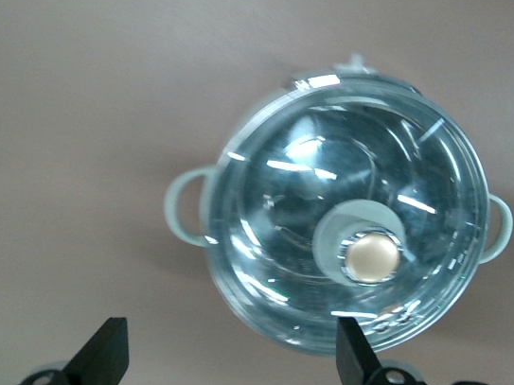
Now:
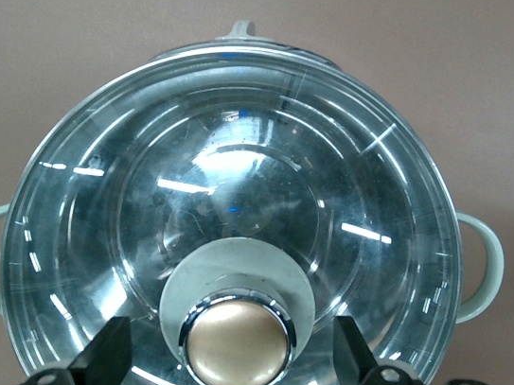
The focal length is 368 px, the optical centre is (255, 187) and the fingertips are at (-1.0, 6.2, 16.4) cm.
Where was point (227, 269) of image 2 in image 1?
[359, 217]
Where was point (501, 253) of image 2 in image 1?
[511, 222]
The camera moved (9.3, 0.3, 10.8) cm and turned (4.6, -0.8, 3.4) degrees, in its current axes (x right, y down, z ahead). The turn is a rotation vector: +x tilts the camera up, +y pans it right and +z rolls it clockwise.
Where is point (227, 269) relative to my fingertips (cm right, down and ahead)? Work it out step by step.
Match in image 1: (359, 217)
Lens distortion: small
Corrected for the turn = (359, 217) rotated by (-4.6, 0.8, -3.4) degrees = (368, 241)
Shift in x = 368 - 227 = 141 px
Pixels from centre = 368 - 255 = 113 px
Depth = (focal length × move right - pixels from centre × move ahead) / shift = (368 × 9.3 - 113 × 10.8) / 141 = (3422.4 - 1220.4) / 141 = 2202 / 141 = 15.6 cm
Right of the camera = (x - centre x) × depth / focal length = (227 - 255) × 15.6 / 368 = -1.2 cm
Down from the camera = (y - centre y) × depth / focal length = (269 - 187) × 15.6 / 368 = 3.5 cm
Offset = (right, down, depth) - fingertips = (-1.2, 3.5, 15.6) - (-1.0, 6.2, 16.4) = (-0.2, -2.7, -0.8) cm
Between the fingers? no
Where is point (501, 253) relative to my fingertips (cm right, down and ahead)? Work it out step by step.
Match in image 1: (511, 222)
Lens distortion: small
Corrected for the turn = (511, 222) rotated by (-4.6, 0.8, -3.4) degrees = (524, 237)
Shift in x = 524 - 501 = 23 px
Pixels from centre = 524 - 255 = 269 px
Depth = (focal length × move right - pixels from centre × move ahead) / shift = (368 × 9.3 - 269 × 10.8) / 23 = (3422.4 - 2905.2) / 23 = 517.2 / 23 = 22.5 cm
Right of the camera ≈ 15.2 cm
Down from the camera ≈ 4.2 cm
Offset = (right, down, depth) - fingertips = (15.2, 4.2, 22.5) - (-1.0, 6.2, 16.4) = (16.2, -2.0, 6.1) cm
Between the fingers? no
